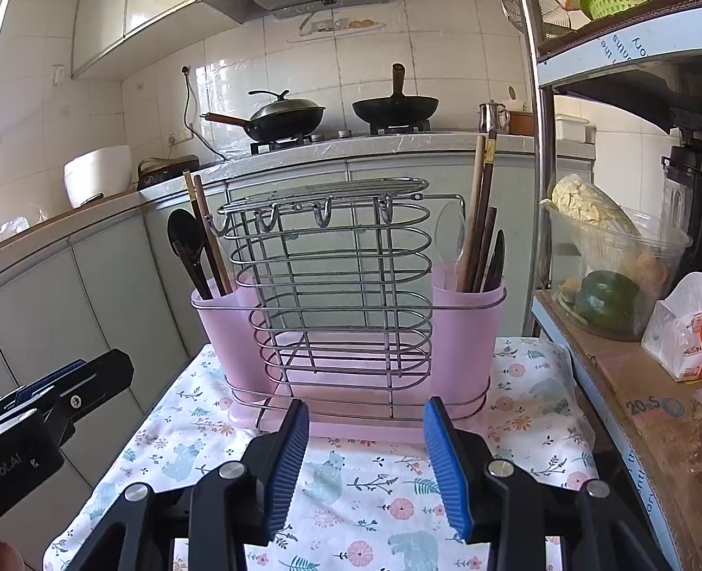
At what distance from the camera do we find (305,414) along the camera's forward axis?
0.12 meters

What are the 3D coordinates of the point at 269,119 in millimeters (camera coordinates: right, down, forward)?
(-295, -603, 1081)

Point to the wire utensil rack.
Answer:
(339,291)

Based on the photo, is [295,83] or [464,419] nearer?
[464,419]

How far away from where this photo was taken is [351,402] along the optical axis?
32.2cm

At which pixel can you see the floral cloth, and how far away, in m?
(371,552), 0.195 m

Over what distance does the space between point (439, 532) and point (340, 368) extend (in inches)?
7.81

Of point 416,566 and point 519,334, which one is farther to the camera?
point 519,334

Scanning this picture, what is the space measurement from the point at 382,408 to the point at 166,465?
0.818 feet

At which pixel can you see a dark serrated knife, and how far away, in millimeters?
[496,261], 243 millimeters

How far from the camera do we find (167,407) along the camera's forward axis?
1.231 ft

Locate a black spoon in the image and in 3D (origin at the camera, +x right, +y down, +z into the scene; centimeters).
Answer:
(184,242), at (-16.0, -4.5, 29.4)

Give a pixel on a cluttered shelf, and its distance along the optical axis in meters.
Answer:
[643,389], 0.251 meters

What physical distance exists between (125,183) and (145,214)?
0.23 meters

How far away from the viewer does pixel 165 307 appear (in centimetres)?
115.8

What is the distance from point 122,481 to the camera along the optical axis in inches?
10.23

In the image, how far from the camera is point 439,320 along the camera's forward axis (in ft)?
0.77

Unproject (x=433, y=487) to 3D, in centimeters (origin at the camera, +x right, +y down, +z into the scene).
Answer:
(7.0, 17.2, 24.3)

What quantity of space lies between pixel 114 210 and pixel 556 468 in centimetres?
124.9

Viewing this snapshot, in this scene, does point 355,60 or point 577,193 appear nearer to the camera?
point 577,193

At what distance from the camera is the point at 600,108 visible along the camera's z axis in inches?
26.82

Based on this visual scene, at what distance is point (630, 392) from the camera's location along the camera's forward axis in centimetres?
25.5
